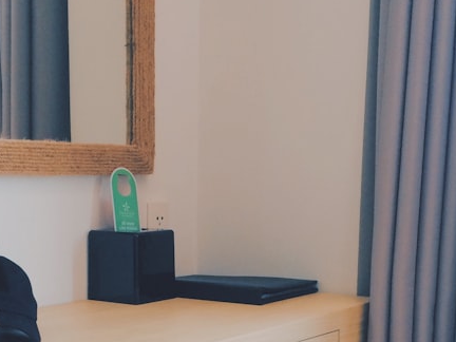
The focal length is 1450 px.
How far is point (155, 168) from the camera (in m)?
3.118
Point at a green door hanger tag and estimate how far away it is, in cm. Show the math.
Location: (125, 201)
Edge pixels: (120, 167), (128, 230)
Size in the image = √((128 - 120)² + (230 - 167)²) = 64 px
Real size ≈ 13.1 cm
Distance = focal length × real size / size in the image = 1450 × 13.1 / 64 = 296.8 cm
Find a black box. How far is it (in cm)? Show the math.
Location: (131, 266)
Edge pixels: (89, 267), (172, 264)
Size in the image = √((172 - 89)² + (267 - 264)²) = 83 px
Real size ≈ 17.0 cm
Distance = focal length × real size / size in the image = 1450 × 17.0 / 83 = 297.0 cm
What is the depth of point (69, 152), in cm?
285.8
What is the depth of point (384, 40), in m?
2.903
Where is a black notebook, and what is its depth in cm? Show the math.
Location: (242, 288)
Edge pixels: (175, 287), (316, 289)
Size in the image = √((316 - 175)² + (289 - 287)²) = 141 px
Real size ≈ 29.0 cm
Distance = focal length × real size / size in the image = 1450 × 29.0 / 141 = 298.2 cm
